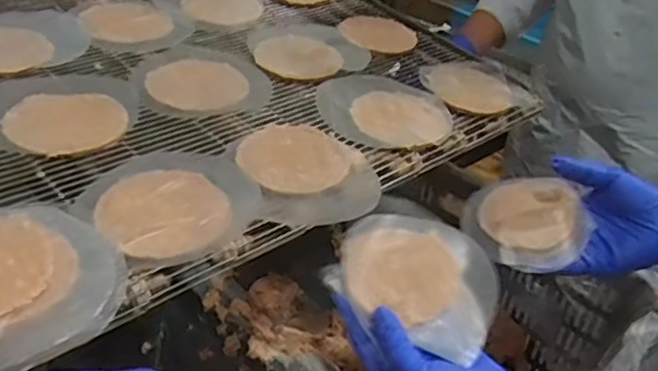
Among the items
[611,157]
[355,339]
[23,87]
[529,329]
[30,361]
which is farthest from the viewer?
[611,157]

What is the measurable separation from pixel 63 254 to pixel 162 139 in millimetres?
150

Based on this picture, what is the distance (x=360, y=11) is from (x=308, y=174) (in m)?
0.34

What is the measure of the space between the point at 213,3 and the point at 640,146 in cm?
58.4

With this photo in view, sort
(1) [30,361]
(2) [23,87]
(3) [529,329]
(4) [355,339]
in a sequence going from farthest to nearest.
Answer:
1. (3) [529,329]
2. (2) [23,87]
3. (4) [355,339]
4. (1) [30,361]

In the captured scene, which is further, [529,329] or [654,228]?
[529,329]

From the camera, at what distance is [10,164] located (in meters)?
0.46

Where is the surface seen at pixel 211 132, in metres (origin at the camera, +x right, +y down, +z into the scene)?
(-0.097, -0.044, 0.528)

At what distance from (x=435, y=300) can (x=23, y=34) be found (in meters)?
0.44

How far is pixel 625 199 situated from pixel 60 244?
0.45m

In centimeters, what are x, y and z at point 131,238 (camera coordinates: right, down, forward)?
(-12.5, 3.4, 40.9)

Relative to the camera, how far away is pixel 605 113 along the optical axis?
0.86 m

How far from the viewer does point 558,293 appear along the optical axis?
75.4cm

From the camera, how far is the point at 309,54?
64.4 cm

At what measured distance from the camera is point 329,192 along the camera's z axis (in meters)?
0.48

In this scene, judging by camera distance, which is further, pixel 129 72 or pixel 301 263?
pixel 301 263

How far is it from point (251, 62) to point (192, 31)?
0.08 m

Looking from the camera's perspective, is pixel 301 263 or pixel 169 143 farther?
pixel 301 263

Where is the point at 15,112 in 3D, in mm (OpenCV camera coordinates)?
(-242, -56, 499)

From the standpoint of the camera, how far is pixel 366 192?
0.49 m

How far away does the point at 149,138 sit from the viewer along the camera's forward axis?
50.6 cm

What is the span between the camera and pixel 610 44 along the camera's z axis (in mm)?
828

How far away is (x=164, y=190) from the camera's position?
1.482 feet
